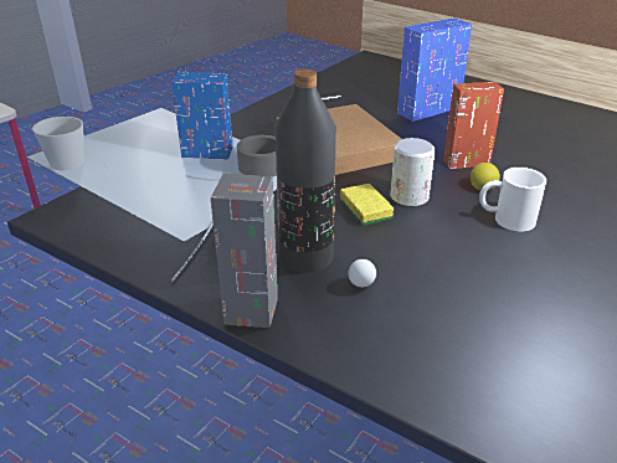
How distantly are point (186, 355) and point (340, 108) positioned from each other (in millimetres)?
1047

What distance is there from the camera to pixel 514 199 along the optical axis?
1064 mm

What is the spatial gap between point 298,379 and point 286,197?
0.266 m

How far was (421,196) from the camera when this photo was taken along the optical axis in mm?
1151

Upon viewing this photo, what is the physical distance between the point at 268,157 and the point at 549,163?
1.977 ft

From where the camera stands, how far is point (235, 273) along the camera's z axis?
84.4 centimetres

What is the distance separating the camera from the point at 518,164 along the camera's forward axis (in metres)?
1.306

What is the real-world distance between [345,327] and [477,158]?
572 mm

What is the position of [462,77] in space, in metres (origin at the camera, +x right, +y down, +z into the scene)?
(0.377, -0.378, 1.508)

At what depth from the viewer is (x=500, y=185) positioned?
1083 mm

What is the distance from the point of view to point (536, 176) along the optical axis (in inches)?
43.04

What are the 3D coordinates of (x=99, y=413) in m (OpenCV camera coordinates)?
(-0.607, 0.534, 1.885)

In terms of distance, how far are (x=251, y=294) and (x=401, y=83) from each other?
810mm

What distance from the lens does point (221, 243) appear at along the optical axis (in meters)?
0.819

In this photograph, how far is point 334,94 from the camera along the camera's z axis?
1.615 meters

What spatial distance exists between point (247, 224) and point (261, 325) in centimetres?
17.2

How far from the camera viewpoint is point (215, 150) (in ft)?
4.283

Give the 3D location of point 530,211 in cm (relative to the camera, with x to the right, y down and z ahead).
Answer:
(39.2, -3.6, 107.2)
